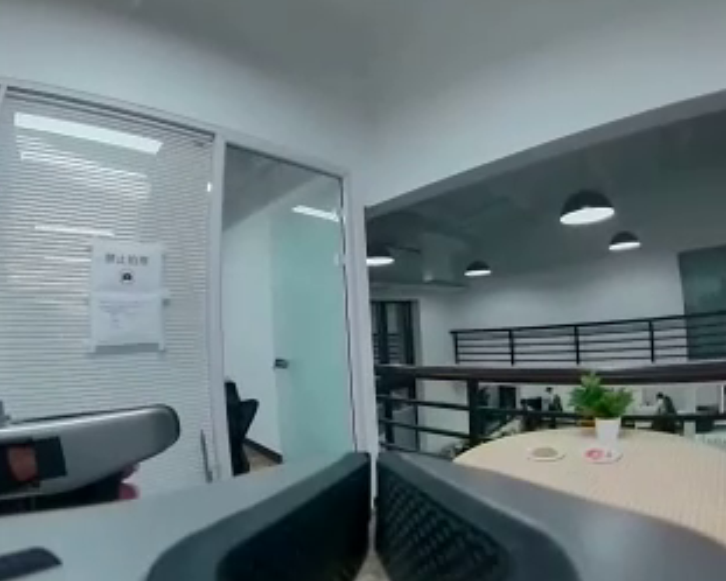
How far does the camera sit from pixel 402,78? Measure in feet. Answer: Approximately 7.7ft.
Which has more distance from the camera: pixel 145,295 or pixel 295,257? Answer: Pixel 295,257.
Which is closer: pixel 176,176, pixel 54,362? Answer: Pixel 54,362.
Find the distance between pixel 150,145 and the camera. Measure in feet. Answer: Approximately 5.1ft.
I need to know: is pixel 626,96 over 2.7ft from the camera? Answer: Yes.
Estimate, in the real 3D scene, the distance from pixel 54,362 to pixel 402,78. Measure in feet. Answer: Approximately 8.8ft.
